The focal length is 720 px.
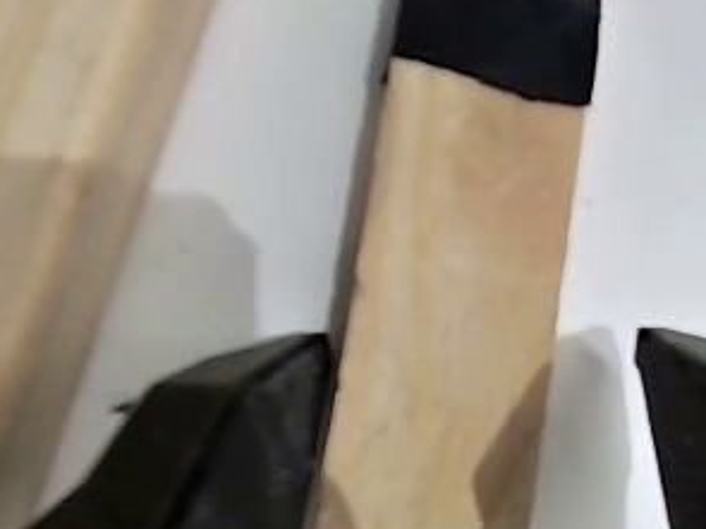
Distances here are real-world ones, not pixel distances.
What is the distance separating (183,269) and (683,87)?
0.250 feet

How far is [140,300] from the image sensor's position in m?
0.103

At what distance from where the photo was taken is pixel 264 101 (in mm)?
108

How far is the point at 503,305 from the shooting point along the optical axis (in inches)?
3.60

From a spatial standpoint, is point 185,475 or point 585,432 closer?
point 185,475

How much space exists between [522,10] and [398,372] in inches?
2.02

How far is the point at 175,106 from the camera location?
107 millimetres

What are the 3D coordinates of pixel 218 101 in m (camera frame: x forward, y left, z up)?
(0.108, 0.018, 0.023)

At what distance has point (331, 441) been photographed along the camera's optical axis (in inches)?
3.50

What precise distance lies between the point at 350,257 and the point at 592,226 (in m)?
0.035

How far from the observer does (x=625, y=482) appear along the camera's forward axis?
9.4 cm

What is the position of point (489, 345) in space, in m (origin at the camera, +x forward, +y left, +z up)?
(0.091, -0.017, -0.010)

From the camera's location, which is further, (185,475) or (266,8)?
(266,8)

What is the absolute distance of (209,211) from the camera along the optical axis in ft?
0.344

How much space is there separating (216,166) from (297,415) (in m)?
0.038

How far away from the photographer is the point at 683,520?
7.8 cm

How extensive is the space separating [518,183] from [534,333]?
0.066 ft

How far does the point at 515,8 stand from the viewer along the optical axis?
9.9 centimetres

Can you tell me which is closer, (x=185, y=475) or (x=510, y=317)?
(x=185, y=475)

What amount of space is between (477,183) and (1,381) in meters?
0.060

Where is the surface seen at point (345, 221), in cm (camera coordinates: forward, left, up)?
(10.5, 0.1, 0.6)
